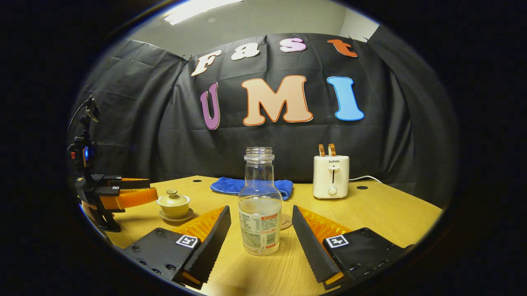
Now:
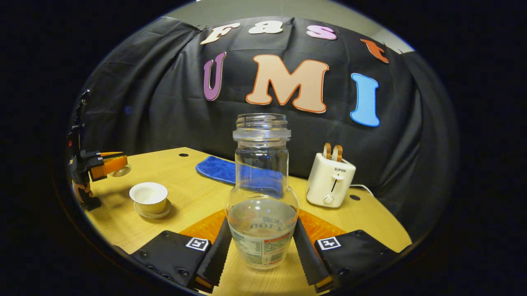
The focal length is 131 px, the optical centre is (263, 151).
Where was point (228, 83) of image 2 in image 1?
[225, 111]
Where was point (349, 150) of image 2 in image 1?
[343, 146]
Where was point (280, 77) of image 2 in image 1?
[267, 98]
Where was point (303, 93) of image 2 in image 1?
[289, 107]
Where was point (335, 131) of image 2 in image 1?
[326, 133]
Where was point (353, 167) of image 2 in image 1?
[346, 157]
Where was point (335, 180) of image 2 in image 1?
[332, 171]
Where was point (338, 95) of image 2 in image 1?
[320, 101]
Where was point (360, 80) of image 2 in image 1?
[336, 82]
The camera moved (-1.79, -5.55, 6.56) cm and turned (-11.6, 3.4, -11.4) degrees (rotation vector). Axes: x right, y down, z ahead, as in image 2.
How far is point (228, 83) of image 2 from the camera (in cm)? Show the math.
Same point in image 1: (225, 111)
Lens distortion: too large to triangulate
Depth ≈ 61.6 cm
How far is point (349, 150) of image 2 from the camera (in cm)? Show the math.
Same point in image 1: (343, 146)
Lens distortion: too large to triangulate
Depth ≈ 49.7 cm
